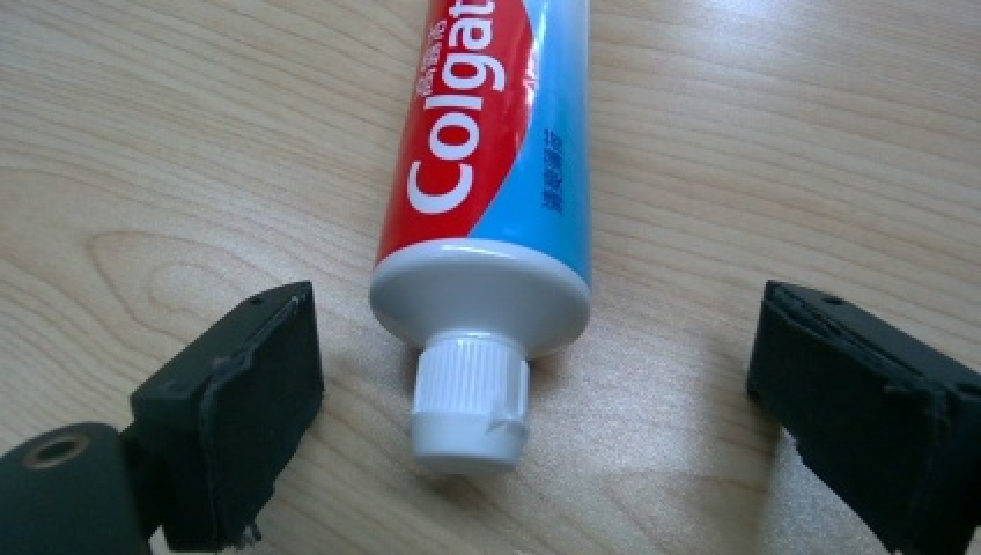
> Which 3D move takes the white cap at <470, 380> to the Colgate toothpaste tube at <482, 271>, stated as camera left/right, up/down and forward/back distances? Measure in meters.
0.002 meters to the right, then 0.016 meters up, then 0.000 meters forward
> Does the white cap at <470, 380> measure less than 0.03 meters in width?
yes
